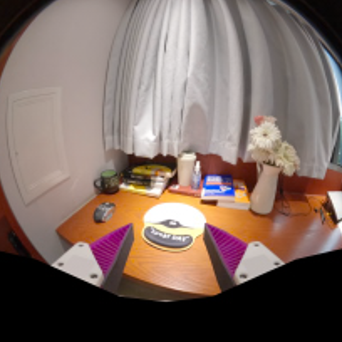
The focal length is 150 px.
At what distance from the camera does the white curtains at (213, 66) appear (inches)? Answer: 21.4
How much more depth does the surface at (67, 116) have than the surface at (148, 274) (inches)? Answer: 4.1
Tell me the distance between the camera and the surface at (173, 170). Use inches. Answer: 28.6
Checking: how far is the calculator at (104, 212) from my camera right now (inches)? Answer: 19.7
What's the distance to the wooden desk at (255, 233) from the camera position (inches)? Answer: 17.0
Determine the distance from the wooden desk at (255, 233) to the surface at (67, 116). Use inches. Answer: 32.4
